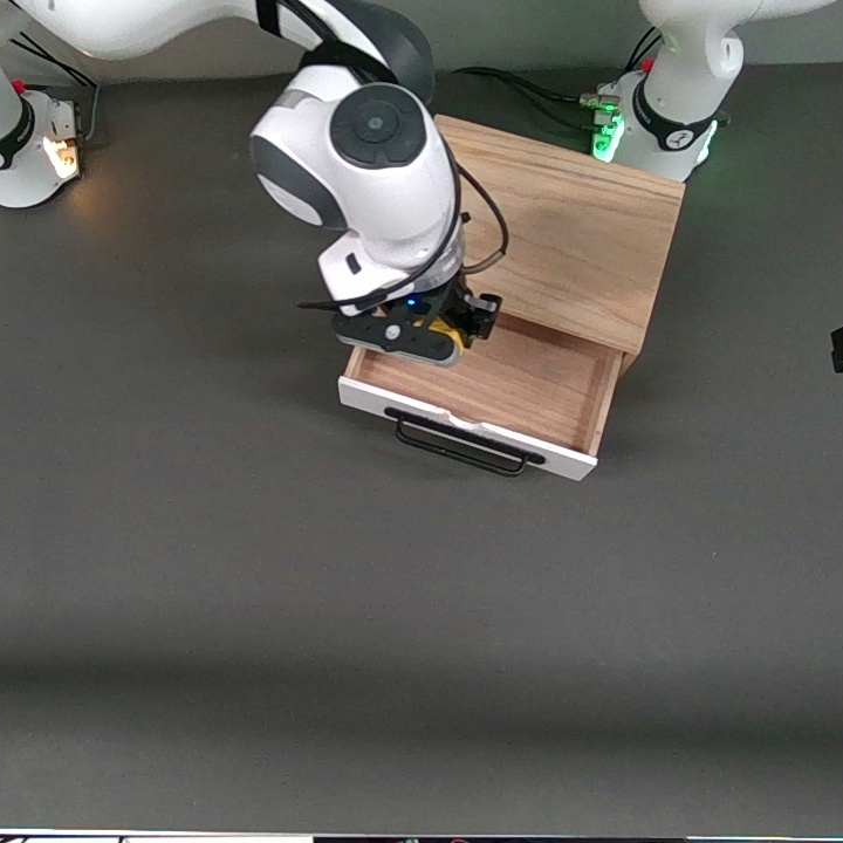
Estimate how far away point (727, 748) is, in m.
0.940
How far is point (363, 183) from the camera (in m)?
0.542
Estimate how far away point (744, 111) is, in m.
1.276
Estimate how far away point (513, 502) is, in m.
1.060
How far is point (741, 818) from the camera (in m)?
0.914
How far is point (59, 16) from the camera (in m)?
0.620
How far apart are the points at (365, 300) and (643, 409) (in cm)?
61.5
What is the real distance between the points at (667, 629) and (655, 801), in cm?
20.7
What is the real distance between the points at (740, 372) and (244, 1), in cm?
86.9
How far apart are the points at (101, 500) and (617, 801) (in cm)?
77.4
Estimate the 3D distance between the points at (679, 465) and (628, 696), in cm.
32.4
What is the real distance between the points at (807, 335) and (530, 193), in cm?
49.9
